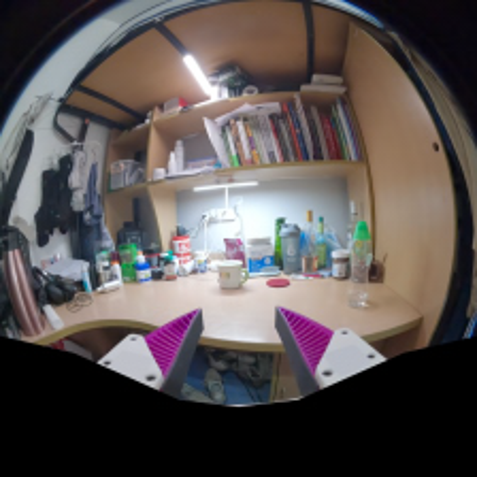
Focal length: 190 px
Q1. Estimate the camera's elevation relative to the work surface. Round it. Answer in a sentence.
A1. The lens's height over the work surface is 24 centimeters.

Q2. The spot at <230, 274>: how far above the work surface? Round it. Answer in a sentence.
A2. Measured up from the work surface, the spot at <230, 274> is at 5 centimeters.

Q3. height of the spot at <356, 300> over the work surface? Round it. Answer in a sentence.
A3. Measured up from the work surface, the spot at <356, 300> is at 2 centimeters.

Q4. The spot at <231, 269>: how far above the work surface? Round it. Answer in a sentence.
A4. Relative to the work surface, the height of the spot at <231, 269> is 8 centimeters.

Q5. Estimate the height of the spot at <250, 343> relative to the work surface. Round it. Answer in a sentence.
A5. Measured up from the work surface, the spot at <250, 343> is at 0 centimeters.

